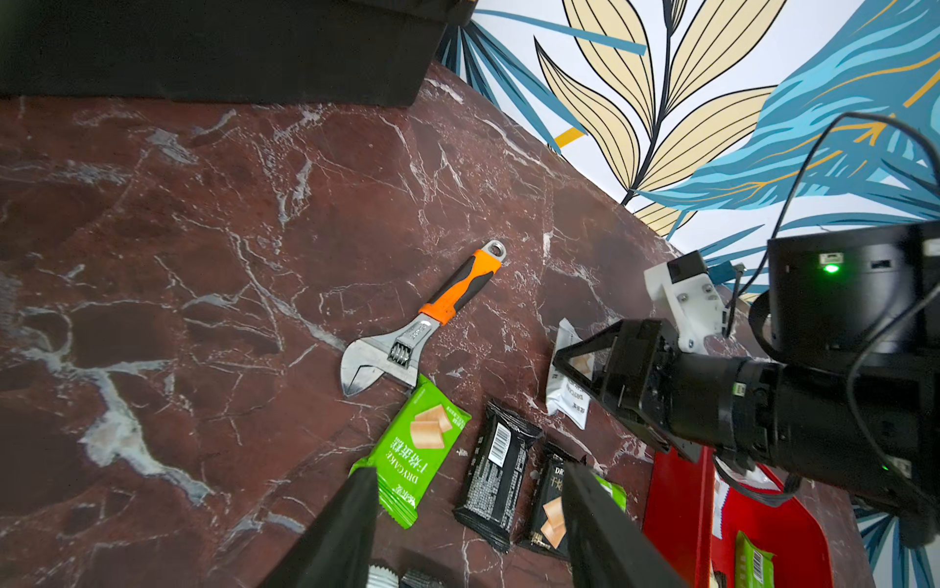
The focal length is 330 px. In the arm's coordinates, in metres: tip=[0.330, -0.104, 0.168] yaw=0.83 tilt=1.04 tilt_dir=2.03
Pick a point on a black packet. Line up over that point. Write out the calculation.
Black packet: at (484, 511)
Spot straight below the gripper: (346, 473)
Error right in the picture: about 0.095 m
Error up in the picture: about -0.023 m
Picture right, in the arm's axes = (cos(yaw), sin(yaw)) = (cos(0.83), sin(0.83)) = (0.675, 0.738)
Picture up, in the arm's axes = (-sin(yaw), cos(yaw)) = (-0.738, 0.675)
Move = error right * picture right + error up * picture up = 0.095 * (0.675, 0.738) + (-0.023) * (-0.738, 0.675) = (0.081, 0.055) m
New position = tip + move = (0.330, -0.104) + (0.081, 0.055) = (0.411, -0.049) m
Distance to move = sqrt(0.081^2 + 0.055^2) = 0.098 m
Lined up before moving (within 0.02 m)? 0.098 >= 0.02, so no
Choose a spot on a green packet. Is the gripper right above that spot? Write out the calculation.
Green packet: at (406, 458)
Spot straight below the gripper: (346, 473)
Error right in the picture: about 0.034 m
Error up in the picture: about 0.008 m
Picture right, in the arm's axes = (cos(yaw), sin(yaw)) = (cos(0.83), sin(0.83)) = (0.675, 0.738)
Picture up, in the arm's axes = (-sin(yaw), cos(yaw)) = (-0.738, 0.675)
Move = error right * picture right + error up * picture up = 0.034 * (0.675, 0.738) + 0.008 * (-0.738, 0.675) = (0.017, 0.030) m
New position = tip + move = (0.330, -0.104) + (0.017, 0.030) = (0.347, -0.074) m
Distance to move = sqrt(0.017^2 + 0.030^2) = 0.034 m
Lined up (within 0.02 m)? 0.034 >= 0.02, so no
